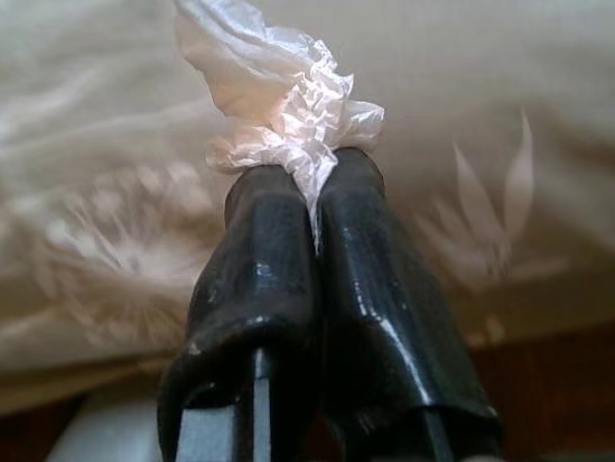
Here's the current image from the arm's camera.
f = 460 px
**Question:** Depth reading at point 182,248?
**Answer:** 7 inches

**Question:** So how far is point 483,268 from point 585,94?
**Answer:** 3 inches

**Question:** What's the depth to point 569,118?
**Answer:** 6 inches

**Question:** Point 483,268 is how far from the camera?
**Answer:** 7 inches

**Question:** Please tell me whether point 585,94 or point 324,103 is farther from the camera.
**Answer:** Point 585,94

